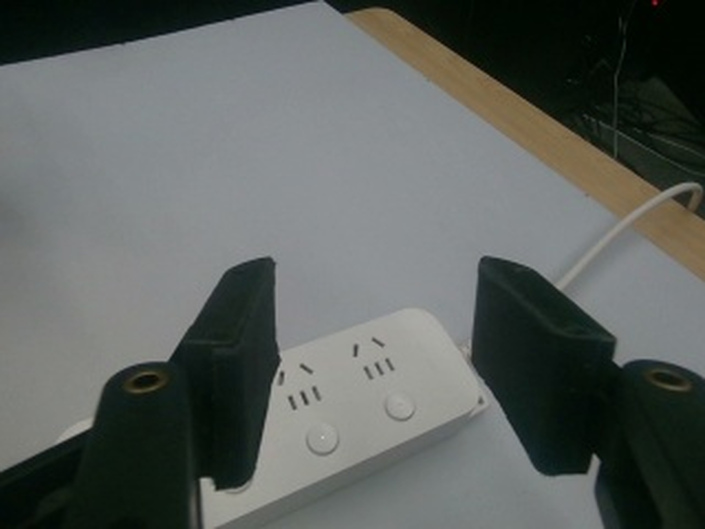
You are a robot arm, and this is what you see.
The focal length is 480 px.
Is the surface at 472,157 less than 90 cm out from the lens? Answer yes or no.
yes

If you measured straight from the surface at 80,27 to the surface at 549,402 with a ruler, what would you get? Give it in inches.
The surface at 80,27 and the surface at 549,402 sit about 23.9 in from each other.

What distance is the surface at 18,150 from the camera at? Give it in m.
Seen from the camera, the surface at 18,150 lies at a depth of 0.362 m.

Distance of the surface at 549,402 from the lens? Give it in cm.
The surface at 549,402 has a depth from the camera of 7.6 cm.

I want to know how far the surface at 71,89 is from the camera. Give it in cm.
In this image, the depth of the surface at 71,89 is roughly 42.2 cm.

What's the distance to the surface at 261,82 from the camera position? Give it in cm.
Seen from the camera, the surface at 261,82 lies at a depth of 46.7 cm.

